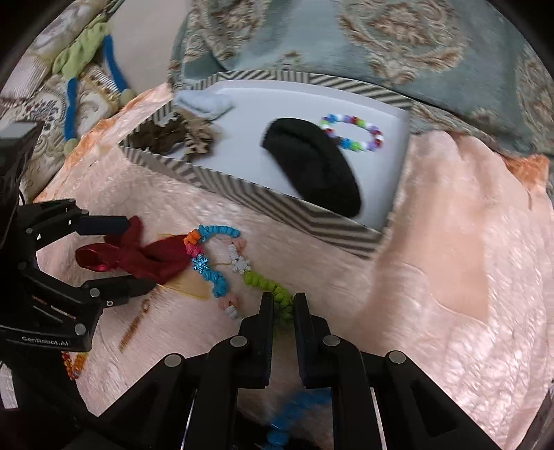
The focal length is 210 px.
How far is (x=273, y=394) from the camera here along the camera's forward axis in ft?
0.324

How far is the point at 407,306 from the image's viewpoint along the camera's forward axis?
0.105 m

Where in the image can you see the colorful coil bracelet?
(222,270)

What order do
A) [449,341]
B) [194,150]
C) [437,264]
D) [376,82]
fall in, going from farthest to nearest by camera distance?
[376,82] > [194,150] > [437,264] > [449,341]

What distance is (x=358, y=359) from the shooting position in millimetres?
63

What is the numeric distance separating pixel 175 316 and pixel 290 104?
28.2cm

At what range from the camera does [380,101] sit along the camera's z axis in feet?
0.698

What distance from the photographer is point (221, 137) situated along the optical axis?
0.222 m

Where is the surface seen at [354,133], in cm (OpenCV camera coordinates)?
(8.3, -12.4, 20.2)

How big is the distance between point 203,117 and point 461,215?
1.054 feet

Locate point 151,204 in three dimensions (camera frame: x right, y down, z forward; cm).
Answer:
(-12.7, -4.1, 18.4)

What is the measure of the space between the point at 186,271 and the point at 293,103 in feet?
0.823

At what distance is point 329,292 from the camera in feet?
0.422

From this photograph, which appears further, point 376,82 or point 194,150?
point 376,82

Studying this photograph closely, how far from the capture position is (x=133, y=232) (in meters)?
0.162

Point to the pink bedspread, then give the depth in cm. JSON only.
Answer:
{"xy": [450, 277], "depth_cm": 11.9}

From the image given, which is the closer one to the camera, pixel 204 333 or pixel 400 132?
pixel 204 333

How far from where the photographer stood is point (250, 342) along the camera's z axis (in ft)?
0.244

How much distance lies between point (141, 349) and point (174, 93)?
0.468 meters
